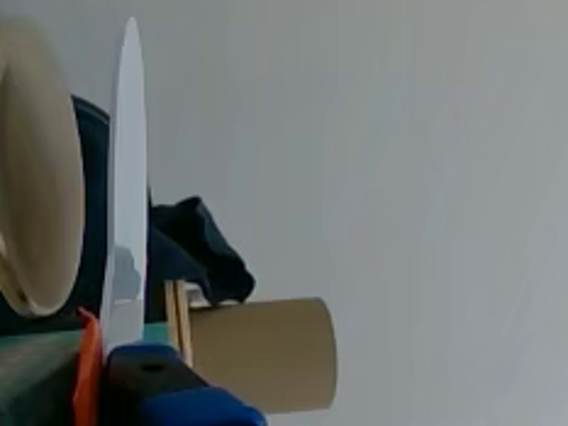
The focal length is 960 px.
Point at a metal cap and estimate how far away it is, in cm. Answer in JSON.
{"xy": [23, 164], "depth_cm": 14.8}
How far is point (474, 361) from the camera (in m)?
1.215
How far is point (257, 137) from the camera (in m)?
1.046
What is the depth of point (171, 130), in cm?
104.2
